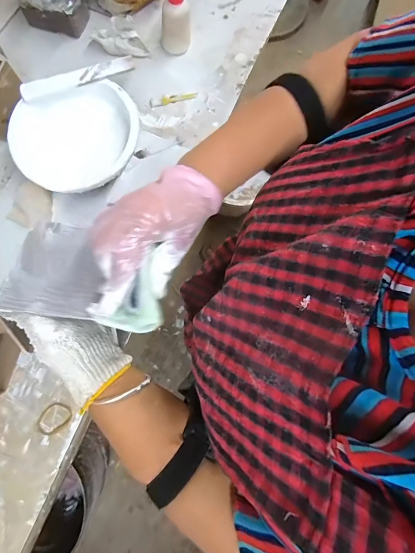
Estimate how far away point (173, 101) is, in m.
0.655
